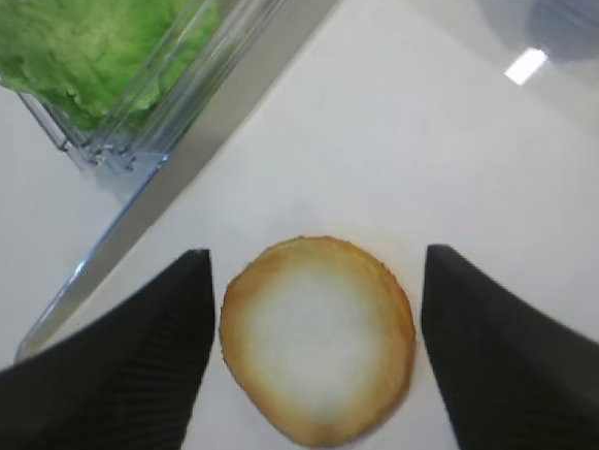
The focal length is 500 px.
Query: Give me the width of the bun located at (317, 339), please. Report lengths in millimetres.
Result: roughly 94 millimetres
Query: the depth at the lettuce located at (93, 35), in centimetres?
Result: roughly 26.0 centimetres
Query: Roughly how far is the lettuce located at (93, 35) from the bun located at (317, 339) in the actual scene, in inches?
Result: roughly 7.4 inches
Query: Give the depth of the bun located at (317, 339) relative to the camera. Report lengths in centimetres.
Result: roughly 24.3 centimetres
